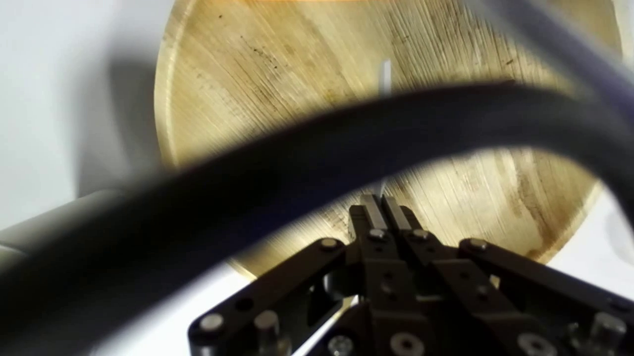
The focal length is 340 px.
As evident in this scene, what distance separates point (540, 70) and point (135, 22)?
23.2 centimetres

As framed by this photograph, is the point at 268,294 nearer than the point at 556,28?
Yes

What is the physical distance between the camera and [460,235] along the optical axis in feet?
0.741

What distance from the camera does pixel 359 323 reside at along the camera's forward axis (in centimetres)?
8.2

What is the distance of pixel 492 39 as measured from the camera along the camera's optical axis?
189 mm

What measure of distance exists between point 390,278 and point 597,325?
0.051 metres

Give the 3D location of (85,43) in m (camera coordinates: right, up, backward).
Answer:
(-0.128, 0.077, -0.193)

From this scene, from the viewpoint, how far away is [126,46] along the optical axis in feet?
0.636

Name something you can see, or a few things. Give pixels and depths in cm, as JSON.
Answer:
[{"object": "white spoon", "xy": [385, 78], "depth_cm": 19.5}, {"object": "wooden plate", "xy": [248, 88], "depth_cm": 19.5}]

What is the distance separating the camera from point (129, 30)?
0.191 meters

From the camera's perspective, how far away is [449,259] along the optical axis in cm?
11.3

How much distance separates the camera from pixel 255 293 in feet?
0.312

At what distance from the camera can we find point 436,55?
191mm

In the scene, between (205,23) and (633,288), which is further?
(633,288)

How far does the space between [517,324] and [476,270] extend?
2.4 centimetres

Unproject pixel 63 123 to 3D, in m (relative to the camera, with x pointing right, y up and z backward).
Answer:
(-0.152, 0.033, -0.208)

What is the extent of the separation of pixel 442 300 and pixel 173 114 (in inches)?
6.23

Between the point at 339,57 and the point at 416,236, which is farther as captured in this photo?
the point at 339,57
